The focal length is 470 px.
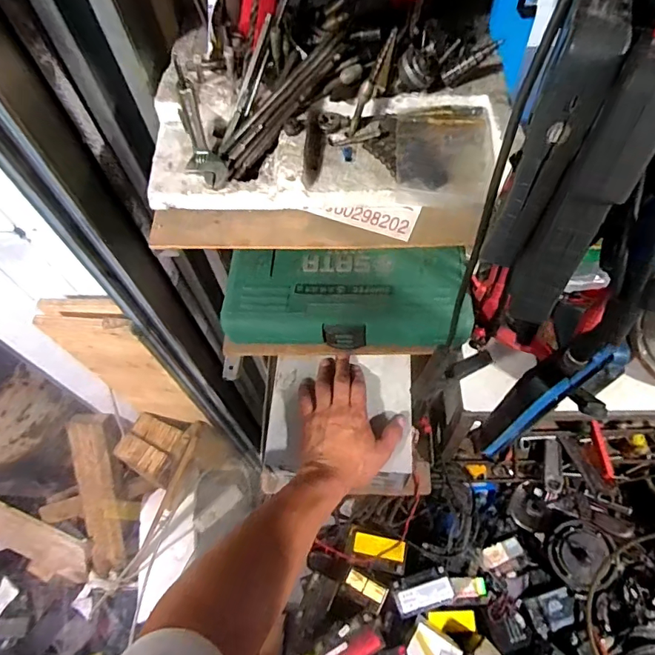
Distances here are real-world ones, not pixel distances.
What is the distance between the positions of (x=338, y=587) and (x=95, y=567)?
685mm

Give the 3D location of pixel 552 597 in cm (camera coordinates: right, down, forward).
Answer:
(61.7, 74.1, 127.6)

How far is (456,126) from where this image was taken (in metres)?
0.359

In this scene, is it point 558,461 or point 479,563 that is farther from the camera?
point 479,563

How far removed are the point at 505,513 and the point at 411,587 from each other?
410mm

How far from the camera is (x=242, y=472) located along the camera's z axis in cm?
134.3

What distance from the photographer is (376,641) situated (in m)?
1.061

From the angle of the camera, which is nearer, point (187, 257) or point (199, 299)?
point (187, 257)

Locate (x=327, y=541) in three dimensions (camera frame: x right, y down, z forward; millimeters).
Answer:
(-1, 609, 1326)

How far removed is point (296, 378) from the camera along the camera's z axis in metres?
0.703

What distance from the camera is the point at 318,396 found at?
65.1cm

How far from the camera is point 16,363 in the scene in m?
0.986

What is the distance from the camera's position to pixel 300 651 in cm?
127.2

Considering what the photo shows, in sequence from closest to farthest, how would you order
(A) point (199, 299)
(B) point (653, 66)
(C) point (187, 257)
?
(B) point (653, 66) → (C) point (187, 257) → (A) point (199, 299)

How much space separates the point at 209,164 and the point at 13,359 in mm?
853

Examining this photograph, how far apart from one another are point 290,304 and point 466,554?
1.082 metres

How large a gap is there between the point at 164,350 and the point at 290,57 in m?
0.513

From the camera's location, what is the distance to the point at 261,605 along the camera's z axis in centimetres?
39.8

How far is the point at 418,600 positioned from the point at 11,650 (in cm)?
109.0

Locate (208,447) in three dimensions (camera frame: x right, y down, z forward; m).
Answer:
(-0.350, 0.352, 1.369)

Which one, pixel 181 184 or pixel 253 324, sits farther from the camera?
pixel 253 324

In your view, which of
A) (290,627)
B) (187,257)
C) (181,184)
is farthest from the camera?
(290,627)

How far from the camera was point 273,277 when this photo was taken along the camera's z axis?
55.5cm
